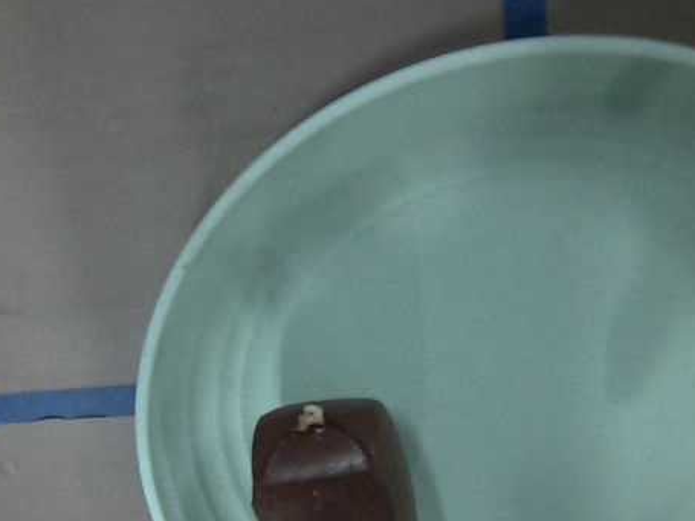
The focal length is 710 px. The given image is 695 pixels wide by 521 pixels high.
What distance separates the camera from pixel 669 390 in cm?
18.6

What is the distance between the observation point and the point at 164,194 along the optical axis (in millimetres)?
181

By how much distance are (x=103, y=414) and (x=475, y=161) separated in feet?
0.415

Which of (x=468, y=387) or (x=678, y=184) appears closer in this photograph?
(x=678, y=184)

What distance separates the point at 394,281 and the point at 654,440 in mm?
84

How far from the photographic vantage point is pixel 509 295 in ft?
0.594

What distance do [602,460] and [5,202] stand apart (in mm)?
175

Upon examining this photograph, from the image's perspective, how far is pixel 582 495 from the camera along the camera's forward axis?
7.77 inches

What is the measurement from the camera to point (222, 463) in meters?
0.193

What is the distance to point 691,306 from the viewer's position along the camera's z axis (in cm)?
17.9

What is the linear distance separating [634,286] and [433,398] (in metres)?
0.059

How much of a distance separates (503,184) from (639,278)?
0.139 feet

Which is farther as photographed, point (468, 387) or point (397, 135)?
point (468, 387)

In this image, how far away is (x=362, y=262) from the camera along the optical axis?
0.180 metres

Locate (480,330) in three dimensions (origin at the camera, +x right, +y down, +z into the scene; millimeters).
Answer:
(35, 18, 184)

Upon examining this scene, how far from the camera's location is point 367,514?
156 millimetres

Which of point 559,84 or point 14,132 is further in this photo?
point 14,132

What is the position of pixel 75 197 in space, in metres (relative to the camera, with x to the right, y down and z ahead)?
(-0.070, -0.016, 0.182)

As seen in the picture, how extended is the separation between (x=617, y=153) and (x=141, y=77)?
11.4 centimetres

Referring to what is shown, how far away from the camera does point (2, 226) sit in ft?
0.609

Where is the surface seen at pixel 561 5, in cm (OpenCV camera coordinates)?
(4.8, -5.7, 16.2)
